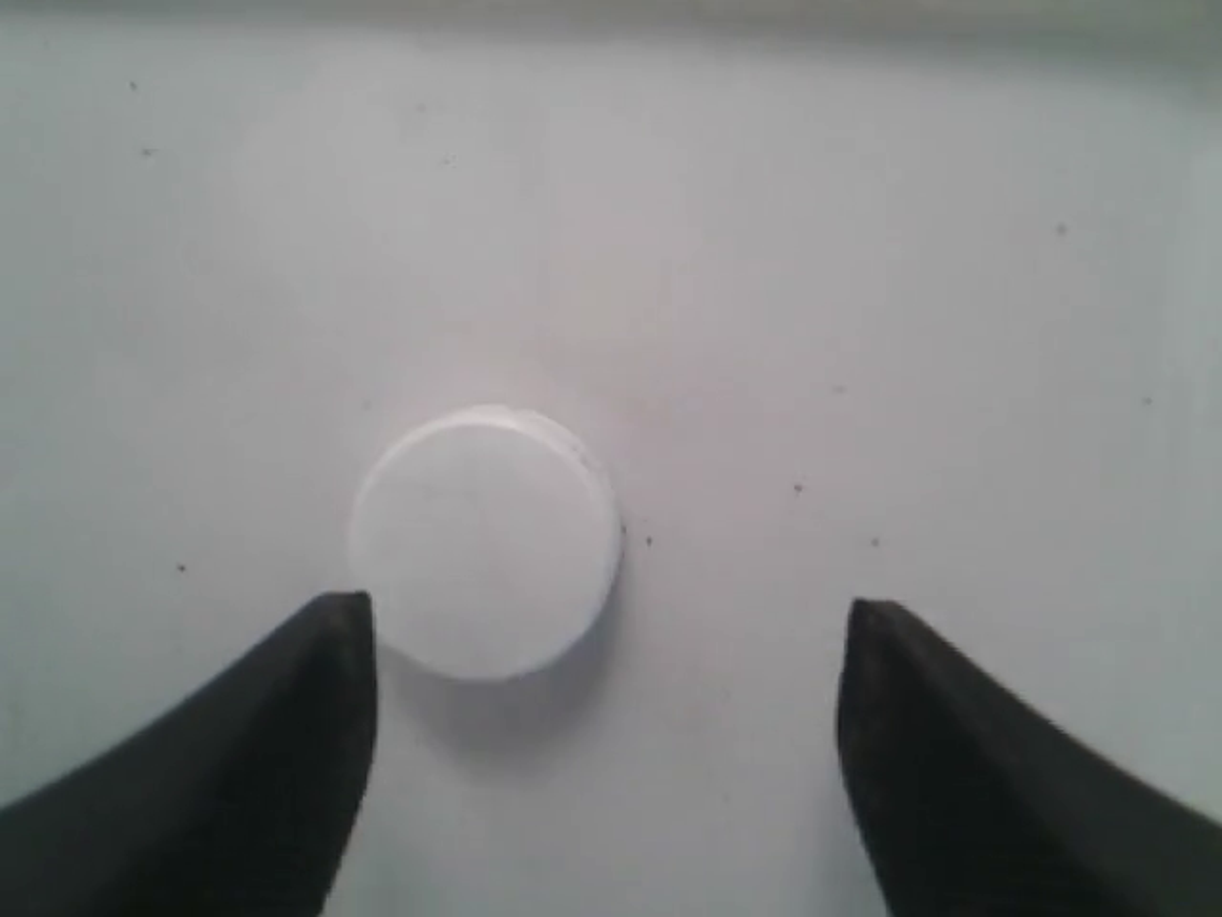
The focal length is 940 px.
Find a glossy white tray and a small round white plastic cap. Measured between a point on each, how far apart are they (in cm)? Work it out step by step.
Glossy white tray: pixel (919, 287), depth ≈ 15.3 cm
Small round white plastic cap: pixel (489, 539), depth ≈ 15.2 cm
Difference across the image ≈ 8.1 cm
Depth difference = 15.3 − 15.2 = 0.1 cm
Straight-line distance = √(difference across the image² + depth difference²) = √(8.1² + 0.1²) = 8.1 cm
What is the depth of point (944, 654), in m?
0.102
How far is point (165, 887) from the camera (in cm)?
6.3
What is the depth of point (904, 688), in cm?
9.5
